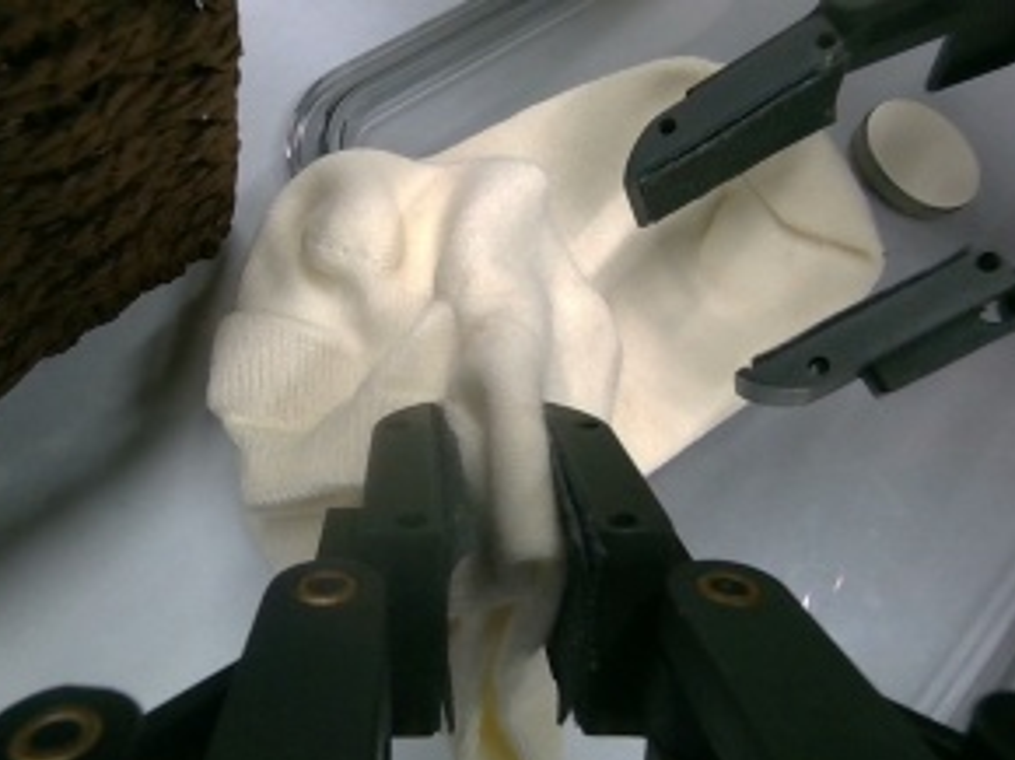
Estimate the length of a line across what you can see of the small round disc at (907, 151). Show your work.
Real span ≈ 3.5 cm
Endpoints: (869, 113), (961, 205)
Apparent span = sqrt((961 - 869)^2 + (205 - 113)^2) = 130 px
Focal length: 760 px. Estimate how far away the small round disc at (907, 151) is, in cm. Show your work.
Depth = focal length * real span / apparent span = 760 * 3.5 / 130 = 20.5 cm
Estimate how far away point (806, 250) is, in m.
0.16
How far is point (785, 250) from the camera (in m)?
0.17
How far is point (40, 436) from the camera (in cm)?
13.7
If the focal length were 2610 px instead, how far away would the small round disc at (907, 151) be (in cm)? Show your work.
Depth = focal length * real span / apparent span = 2610 * 3.5 / 130 = 70.3 cm
